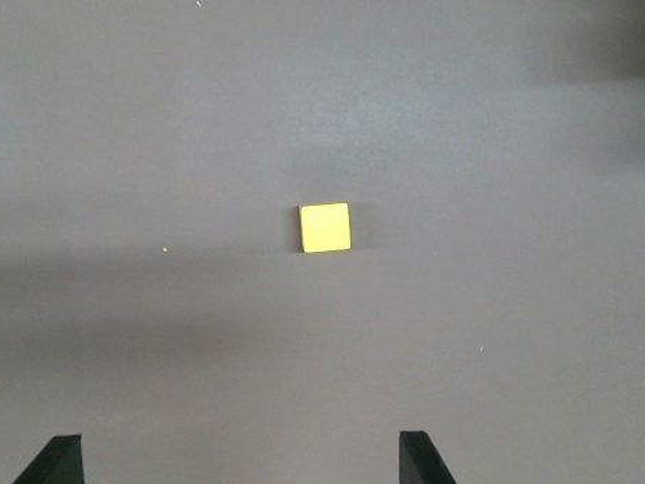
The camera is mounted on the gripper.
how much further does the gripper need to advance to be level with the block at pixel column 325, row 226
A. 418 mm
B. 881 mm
A. 418 mm
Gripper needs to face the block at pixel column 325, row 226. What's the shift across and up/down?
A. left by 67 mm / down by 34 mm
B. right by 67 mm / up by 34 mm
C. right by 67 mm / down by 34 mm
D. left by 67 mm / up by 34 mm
B. right by 67 mm / up by 34 mm
